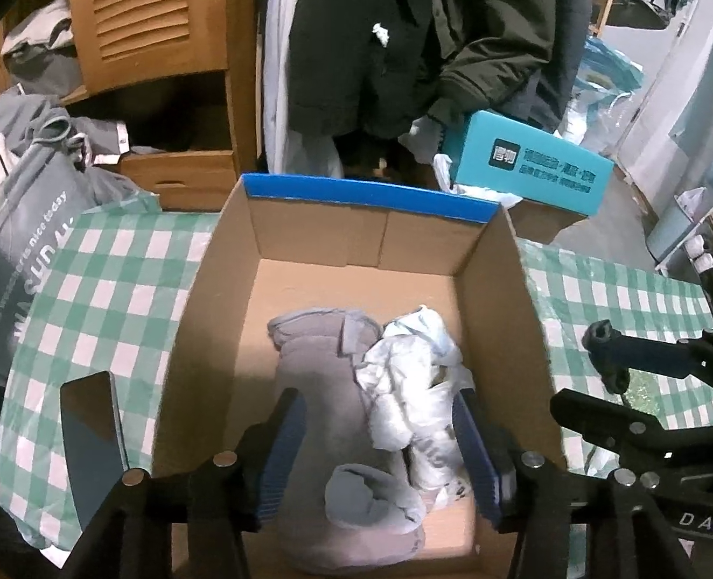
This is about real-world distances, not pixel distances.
range the point at [466, 227] to the point at [369, 204] - 90 millimeters
cardboard box (x, y) - [211, 323]
grey garment (x, y) - [319, 393]
